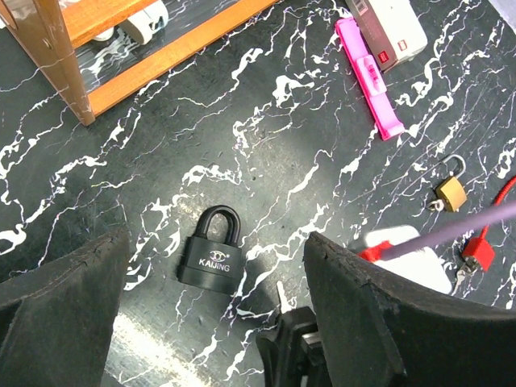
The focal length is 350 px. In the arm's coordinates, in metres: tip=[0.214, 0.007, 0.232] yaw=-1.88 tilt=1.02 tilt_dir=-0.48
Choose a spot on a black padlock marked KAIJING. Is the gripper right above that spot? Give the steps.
Black padlock marked KAIJING: at (212, 255)
Spot straight below the gripper: (160, 239)
Error right in the picture ≈ 0.048 m
Error up in the picture ≈ -0.016 m
Picture right, in the arm's axes = (cos(yaw), sin(yaw)) = (cos(-1.88), sin(-1.88)) = (-0.304, -0.953)
Picture up, in the arm's axes = (-sin(yaw), cos(yaw)) = (0.953, -0.304)
Move = error right * picture right + error up * picture up = 0.048 * (-0.304, -0.953) + (-0.016) * (0.953, -0.304) = (-0.030, -0.041) m
New position = tip + move = (0.214, 0.007) + (-0.030, -0.041) = (0.184, -0.034) m
Distance to move = sqrt((-0.030)^2 + (-0.041)^2) = 0.051 m
Lined up (within 0.02 m)? 0.051 >= 0.02, so no
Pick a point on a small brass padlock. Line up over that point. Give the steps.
Small brass padlock: at (451, 192)
Spot straight below the gripper: (160, 239)
Error right in the picture ≈ 0.367 m
Error up in the picture ≈ 0.061 m
Picture right, in the arm's axes = (cos(yaw), sin(yaw)) = (cos(-1.88), sin(-1.88)) = (-0.304, -0.953)
Picture up, in the arm's axes = (-sin(yaw), cos(yaw)) = (0.953, -0.304)
Move = error right * picture right + error up * picture up = 0.367 * (-0.304, -0.953) + 0.061 * (0.953, -0.304) = (-0.053, -0.368) m
New position = tip + move = (0.214, 0.007) + (-0.053, -0.368) = (0.161, -0.361) m
Distance to move = sqrt((-0.053)^2 + (-0.368)^2) = 0.372 m
Lined up to begin with (within 0.02 m)? 0.372 >= 0.02, so no
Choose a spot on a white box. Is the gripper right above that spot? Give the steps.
White box: at (391, 24)
Spot straight below the gripper: (160, 239)
Error right in the picture ≈ 0.262 m
Error up in the picture ≈ 0.257 m
Picture right, in the arm's axes = (cos(yaw), sin(yaw)) = (cos(-1.88), sin(-1.88)) = (-0.304, -0.953)
Picture up, in the arm's axes = (-sin(yaw), cos(yaw)) = (0.953, -0.304)
Move = error right * picture right + error up * picture up = 0.262 * (-0.304, -0.953) + 0.257 * (0.953, -0.304) = (0.165, -0.328) m
New position = tip + move = (0.214, 0.007) + (0.165, -0.328) = (0.379, -0.321) m
Distance to move = sqrt(0.165^2 + (-0.328)^2) = 0.367 m
Lined up (within 0.02 m)? 0.367 >= 0.02, so no
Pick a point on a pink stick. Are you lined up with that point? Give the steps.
Pink stick: at (372, 76)
Spot straight below the gripper: (160, 239)
Error right in the picture ≈ 0.249 m
Error up in the picture ≈ 0.200 m
Picture right, in the arm's axes = (cos(yaw), sin(yaw)) = (cos(-1.88), sin(-1.88)) = (-0.304, -0.953)
Picture up, in the arm's axes = (-sin(yaw), cos(yaw)) = (0.953, -0.304)
Move = error right * picture right + error up * picture up = 0.249 * (-0.304, -0.953) + 0.200 * (0.953, -0.304) = (0.115, -0.298) m
New position = tip + move = (0.214, 0.007) + (0.115, -0.298) = (0.329, -0.291) m
Distance to move = sqrt(0.115^2 + (-0.298)^2) = 0.319 m
Lined up (within 0.02 m)? 0.319 >= 0.02, so no
